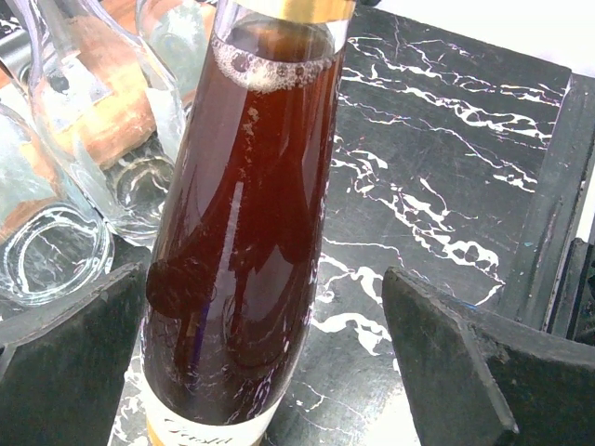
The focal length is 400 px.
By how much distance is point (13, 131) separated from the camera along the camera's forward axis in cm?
21.6

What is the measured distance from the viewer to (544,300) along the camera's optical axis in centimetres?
33.6

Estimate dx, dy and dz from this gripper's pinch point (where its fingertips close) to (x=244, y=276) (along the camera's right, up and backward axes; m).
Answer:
(-0.003, 0.004, 0.034)

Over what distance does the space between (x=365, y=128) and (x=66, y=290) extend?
307 mm

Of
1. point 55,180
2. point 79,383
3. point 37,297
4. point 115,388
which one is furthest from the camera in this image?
point 37,297

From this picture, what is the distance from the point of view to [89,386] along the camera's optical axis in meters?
0.10

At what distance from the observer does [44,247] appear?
25.9cm

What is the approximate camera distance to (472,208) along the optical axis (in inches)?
14.50

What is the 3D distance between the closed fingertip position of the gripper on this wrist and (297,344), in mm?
30

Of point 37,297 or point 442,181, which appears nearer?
point 37,297

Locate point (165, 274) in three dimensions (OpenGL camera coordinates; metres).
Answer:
(-0.042, -0.016, -0.124)

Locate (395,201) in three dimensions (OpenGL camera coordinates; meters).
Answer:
(0.087, 0.020, -0.369)

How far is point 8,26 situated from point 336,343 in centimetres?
53.9

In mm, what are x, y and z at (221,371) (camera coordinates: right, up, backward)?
(-26, -52, -137)

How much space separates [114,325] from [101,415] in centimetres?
2.5

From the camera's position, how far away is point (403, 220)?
1.179 feet

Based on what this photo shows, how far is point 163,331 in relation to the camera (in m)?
0.14

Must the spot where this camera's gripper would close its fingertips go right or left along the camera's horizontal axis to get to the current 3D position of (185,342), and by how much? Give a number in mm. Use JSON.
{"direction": "left", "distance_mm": 25}

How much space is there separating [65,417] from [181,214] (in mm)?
57

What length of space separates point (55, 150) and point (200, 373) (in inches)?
7.06

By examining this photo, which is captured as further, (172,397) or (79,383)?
(172,397)

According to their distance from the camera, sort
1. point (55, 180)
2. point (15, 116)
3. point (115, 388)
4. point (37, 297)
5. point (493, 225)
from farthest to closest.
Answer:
point (493, 225)
point (37, 297)
point (55, 180)
point (15, 116)
point (115, 388)

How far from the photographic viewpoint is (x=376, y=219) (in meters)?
0.36

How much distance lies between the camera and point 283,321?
0.14 metres

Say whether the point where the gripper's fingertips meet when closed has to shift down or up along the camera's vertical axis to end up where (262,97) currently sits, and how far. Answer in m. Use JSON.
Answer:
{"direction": "up", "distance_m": 0.047}

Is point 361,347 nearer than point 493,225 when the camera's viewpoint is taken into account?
Yes

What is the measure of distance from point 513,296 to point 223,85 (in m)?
0.32
